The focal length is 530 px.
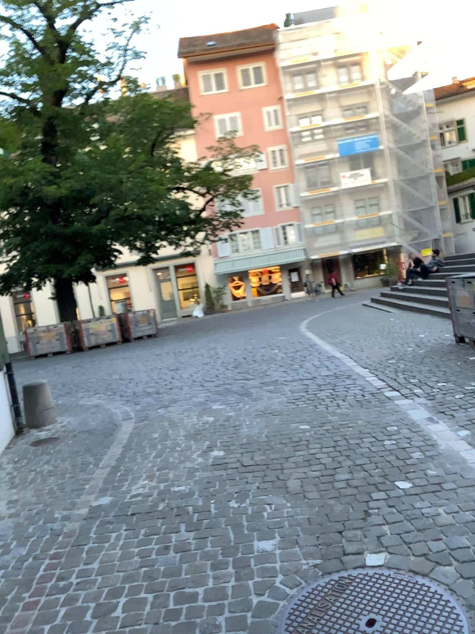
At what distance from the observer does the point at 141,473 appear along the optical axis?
3857mm

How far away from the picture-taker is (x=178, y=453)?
4.18 meters

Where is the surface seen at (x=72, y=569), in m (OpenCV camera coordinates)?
(-0.82, 1.30, 2.66)

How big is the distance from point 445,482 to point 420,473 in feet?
0.68

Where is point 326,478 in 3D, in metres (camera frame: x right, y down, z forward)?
(0.58, 1.07, 3.39)

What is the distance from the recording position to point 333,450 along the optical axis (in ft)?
12.7

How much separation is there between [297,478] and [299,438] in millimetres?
815

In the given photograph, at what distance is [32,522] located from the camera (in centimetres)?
325

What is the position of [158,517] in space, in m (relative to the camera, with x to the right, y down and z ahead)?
(-0.46, 1.22, 3.11)

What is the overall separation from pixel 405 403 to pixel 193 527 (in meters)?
2.60

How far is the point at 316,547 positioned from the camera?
256 cm

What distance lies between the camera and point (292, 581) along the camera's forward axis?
7.58ft

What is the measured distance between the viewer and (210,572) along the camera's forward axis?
2.47m

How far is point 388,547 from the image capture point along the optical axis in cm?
247

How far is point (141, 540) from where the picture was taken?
113 inches
